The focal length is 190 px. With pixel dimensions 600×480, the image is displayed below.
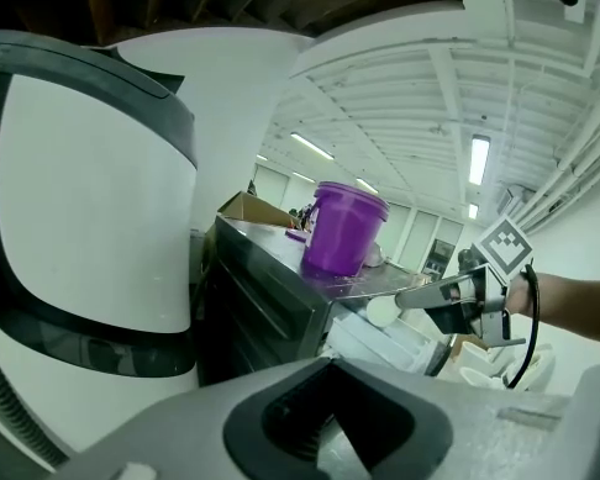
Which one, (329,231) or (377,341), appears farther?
(329,231)

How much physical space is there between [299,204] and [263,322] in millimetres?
5074

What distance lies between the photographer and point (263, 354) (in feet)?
1.084

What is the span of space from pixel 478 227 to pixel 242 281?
18.319 feet

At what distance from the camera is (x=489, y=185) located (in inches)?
85.40

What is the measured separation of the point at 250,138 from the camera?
4.965 feet

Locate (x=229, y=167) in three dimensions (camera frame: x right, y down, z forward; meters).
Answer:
(-0.581, -0.596, 1.486)

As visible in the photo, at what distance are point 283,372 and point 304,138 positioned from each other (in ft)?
12.926

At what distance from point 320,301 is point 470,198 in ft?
15.102

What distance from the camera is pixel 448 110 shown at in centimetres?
131.5

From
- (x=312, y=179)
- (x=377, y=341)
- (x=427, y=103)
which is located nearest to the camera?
(x=377, y=341)

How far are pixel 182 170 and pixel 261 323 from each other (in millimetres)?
291

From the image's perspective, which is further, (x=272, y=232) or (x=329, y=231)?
(x=272, y=232)

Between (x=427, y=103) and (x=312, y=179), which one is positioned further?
(x=312, y=179)

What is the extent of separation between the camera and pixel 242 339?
0.398 metres

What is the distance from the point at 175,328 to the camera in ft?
0.870

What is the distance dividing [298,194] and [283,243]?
4996 mm

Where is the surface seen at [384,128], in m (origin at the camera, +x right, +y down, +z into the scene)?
(1.257, -1.791, 2.575)

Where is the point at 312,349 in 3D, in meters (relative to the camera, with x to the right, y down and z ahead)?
(0.016, 0.164, 0.249)

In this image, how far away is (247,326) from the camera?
0.383 metres

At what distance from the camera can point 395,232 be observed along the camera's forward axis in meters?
4.591

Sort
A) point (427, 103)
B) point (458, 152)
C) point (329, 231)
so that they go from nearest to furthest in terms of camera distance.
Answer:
point (329, 231), point (427, 103), point (458, 152)

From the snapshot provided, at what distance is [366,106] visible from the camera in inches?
88.55
